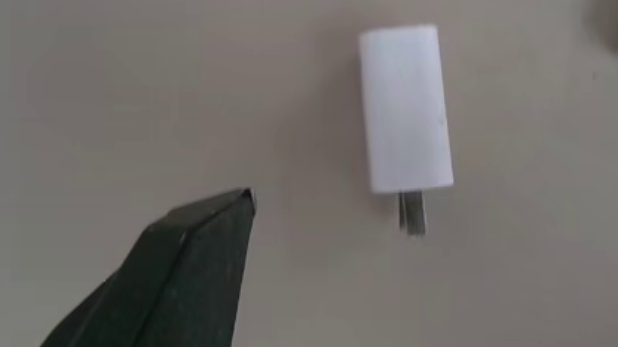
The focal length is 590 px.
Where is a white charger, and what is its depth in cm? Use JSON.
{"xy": [401, 74], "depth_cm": 16.2}
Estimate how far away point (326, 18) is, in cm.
19.3
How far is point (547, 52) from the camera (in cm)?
20.0
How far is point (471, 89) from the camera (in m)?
0.198
